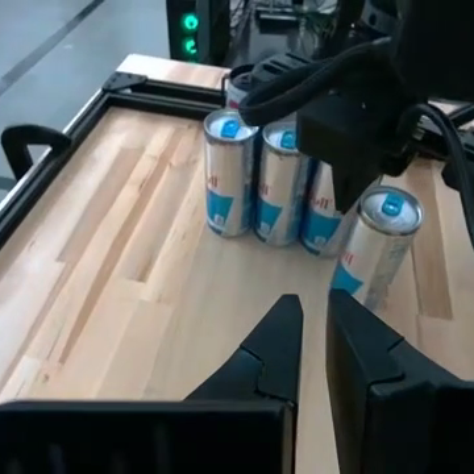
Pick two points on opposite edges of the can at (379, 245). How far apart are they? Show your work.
Real size ≈ 4.7 cm
Edges: (352, 233), (403, 257)
Size in pixels = √((403 − 352)² + (257 − 233)²) = 56 px
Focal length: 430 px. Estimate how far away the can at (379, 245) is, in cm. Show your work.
Distance from the camera = focal length × real size / size in pixels = 430 × 4.7 / 56 = 36.1 cm
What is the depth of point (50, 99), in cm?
226.4
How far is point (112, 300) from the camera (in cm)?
47.4
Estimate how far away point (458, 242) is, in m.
0.571
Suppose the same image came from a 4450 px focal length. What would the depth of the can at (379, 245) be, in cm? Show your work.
Distance from the camera = focal length × real size / size in pixels = 4450 × 4.7 / 56 = 373.5 cm
